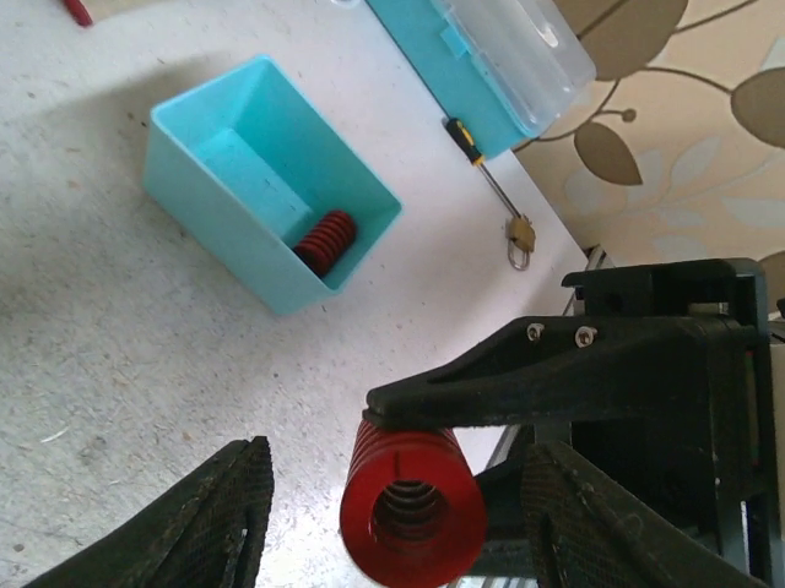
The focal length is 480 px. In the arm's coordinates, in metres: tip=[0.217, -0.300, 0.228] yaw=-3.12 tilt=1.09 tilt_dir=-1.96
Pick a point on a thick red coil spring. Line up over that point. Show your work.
Thick red coil spring: pixel (412, 507)
Going straight down, the gripper lands at: (403, 467)
Error right in the image ≈ 0.011 m
Error up in the image ≈ -0.006 m
Image right, in the arm's axes = (cos(yaw), sin(yaw)) = (cos(-3.12), sin(-3.12)) = (-1.000, -0.022)
Image up, in the arm's axes = (-sin(yaw), cos(yaw)) = (0.022, -1.000)
Move = error right · image right + error up · image up = 0.011 · (-1.000, -0.022) + (-0.006) · (0.022, -1.000) = (-0.011, 0.006) m
New position = tip + move = (0.217, -0.300) + (-0.011, 0.006) = (0.206, -0.294) m
Length of the move = √((-0.011)² + 0.006²) = 0.013 m
Lined up already (within 0.02 m)? 0.013 < 0.02, so yes
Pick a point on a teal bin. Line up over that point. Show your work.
Teal bin: pixel (247, 164)
Going straight down, the gripper lands at: (403, 467)
Error right in the image ≈ 0.005 m (measured in the arm's xy plane; from this camera angle, the point appears left of the landing spot)
Error up in the image ≈ 0.247 m
Image right, in the arm's axes = (cos(yaw), sin(yaw)) = (cos(-3.12), sin(-3.12)) = (-1.000, -0.022)
Image up, in the arm's axes = (-sin(yaw), cos(yaw)) = (0.022, -1.000)
Move = error right · image right + error up · image up = 0.005 · (-1.000, -0.022) + 0.247 · (0.022, -1.000) = (0.000, -0.247) m
New position = tip + move = (0.217, -0.300) + (0.000, -0.247) = (0.217, -0.547) m
Length of the move = √(0.000² + (-0.247)²) = 0.247 m
Lined up already (within 0.02 m)? 0.247 ≥ 0.02, so no
